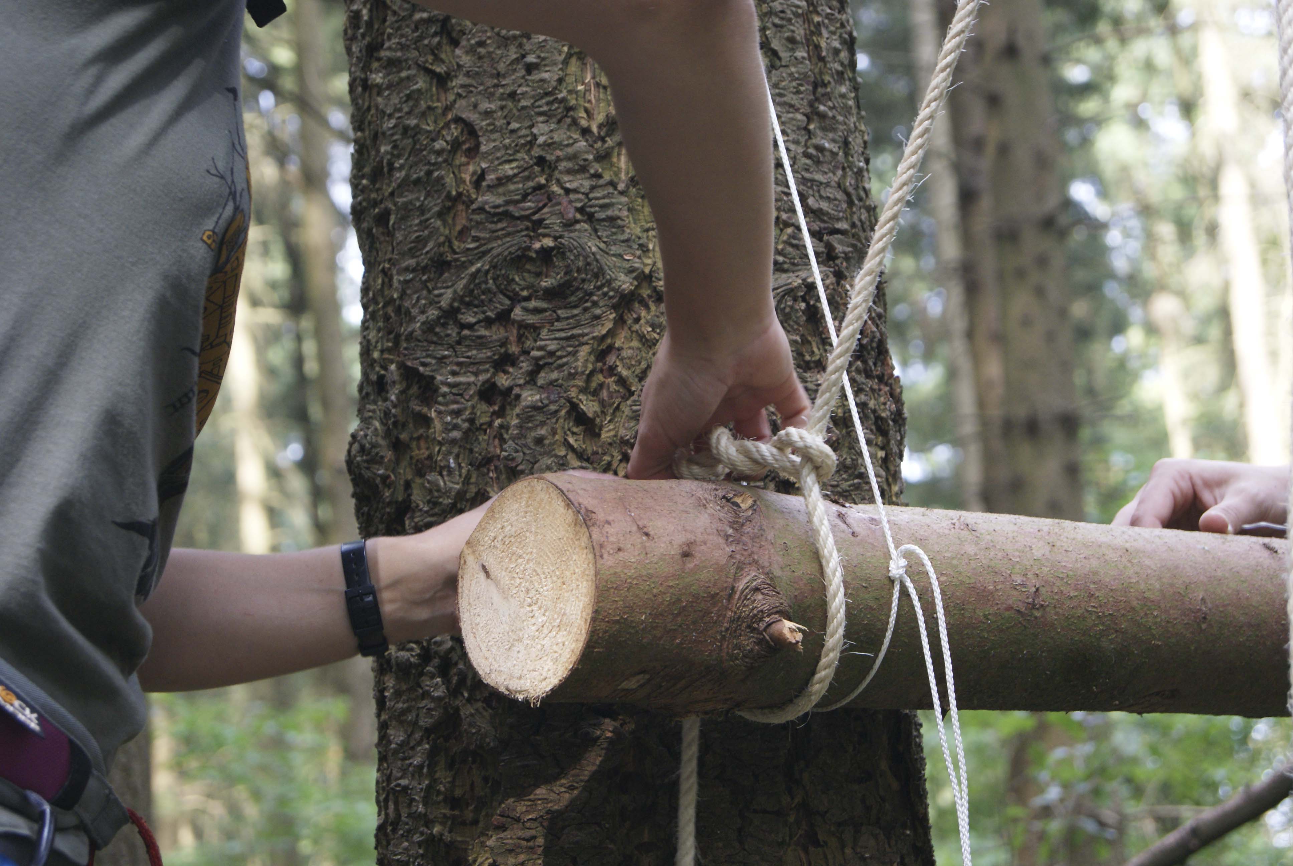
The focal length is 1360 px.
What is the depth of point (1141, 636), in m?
0.836
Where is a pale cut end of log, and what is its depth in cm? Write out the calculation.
Location: (528, 590)
Opposite edges: (520, 697), (535, 479)
Span in pixels = sqrt((535 - 520)^2 + (697 - 479)^2) = 219 px
Physical span: about 11.7 cm
Depth = focal length * physical span / span in pixels = 1360 * 11.7 / 219 = 72.7 cm
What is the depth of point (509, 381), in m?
0.918
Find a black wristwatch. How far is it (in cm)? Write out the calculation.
Location: (362, 599)
Opposite edges: (351, 541), (373, 654)
Span in pixels = sqrt((373 - 351)^2 + (654 - 541)^2) = 115 px
Physical span: about 7.2 cm
Depth = focal length * physical span / span in pixels = 1360 * 7.2 / 115 = 85.1 cm
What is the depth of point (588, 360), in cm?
90.9
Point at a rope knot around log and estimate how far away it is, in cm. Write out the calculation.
Location: (758, 456)
Opposite edges: (675, 462), (834, 452)
Span in pixels = sqrt((834 - 675)^2 + (462 - 452)^2) = 159 px
Physical span: about 9.1 cm
Depth = focal length * physical span / span in pixels = 1360 * 9.1 / 159 = 77.8 cm
